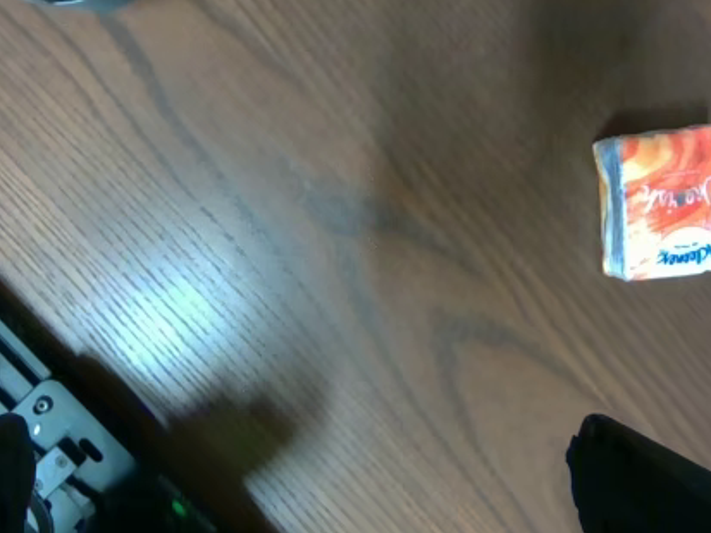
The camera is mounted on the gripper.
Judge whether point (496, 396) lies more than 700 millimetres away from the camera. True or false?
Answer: False.
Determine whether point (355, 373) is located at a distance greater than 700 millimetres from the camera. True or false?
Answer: False.
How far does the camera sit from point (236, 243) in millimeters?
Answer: It's 309 millimetres away.
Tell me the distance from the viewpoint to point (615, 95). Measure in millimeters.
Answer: The camera is 313 millimetres from point (615, 95).
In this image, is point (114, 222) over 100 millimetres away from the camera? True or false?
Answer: True.
